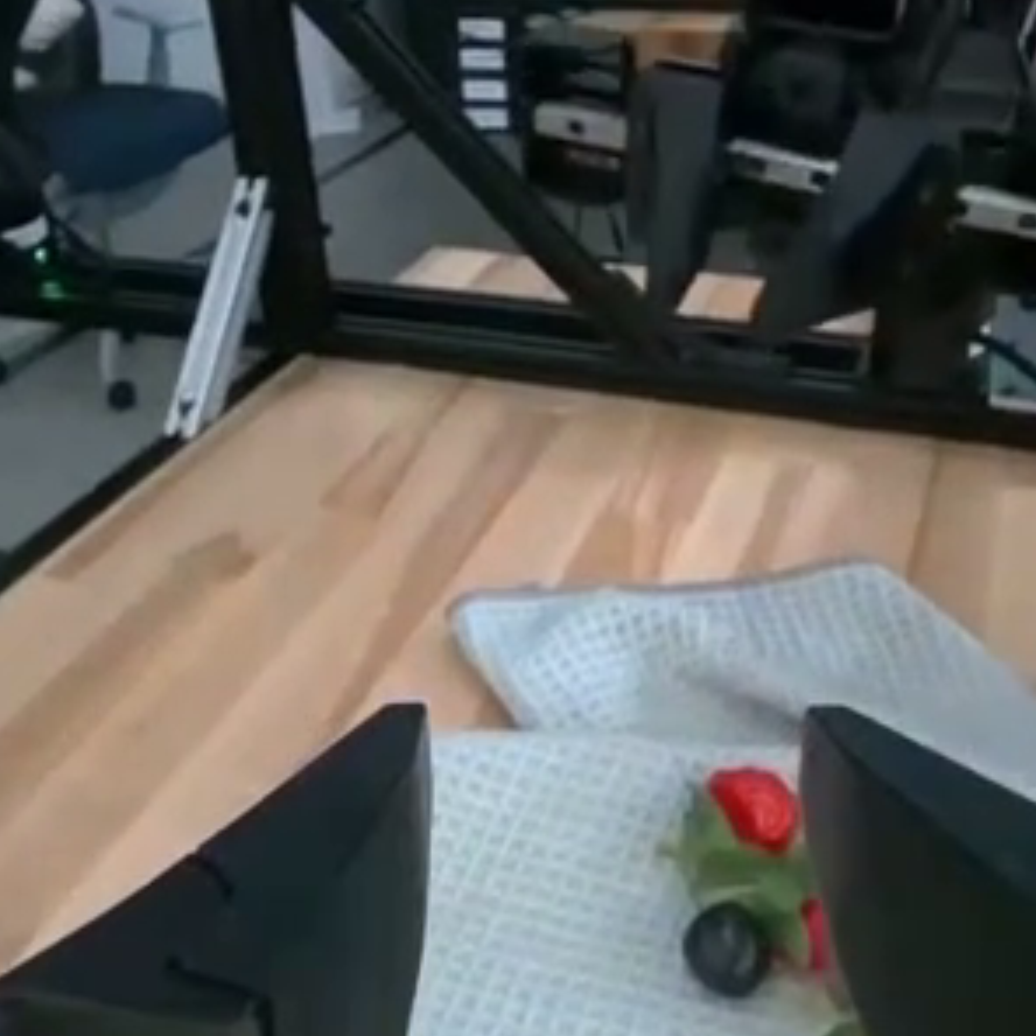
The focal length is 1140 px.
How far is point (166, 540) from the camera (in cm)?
53.1
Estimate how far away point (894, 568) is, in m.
0.488
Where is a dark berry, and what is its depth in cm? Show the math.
Location: (726, 943)
Endpoints: (726, 904), (726, 995)
Span in pixels = 995 - 904 = 91 px
Actual span: about 2.4 cm
Depth = focal length * actual span / span in pixels = 1140 * 2.4 / 91 = 30.1 cm
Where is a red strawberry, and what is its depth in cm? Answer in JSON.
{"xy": [757, 803], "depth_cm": 33.8}
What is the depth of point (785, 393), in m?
0.593
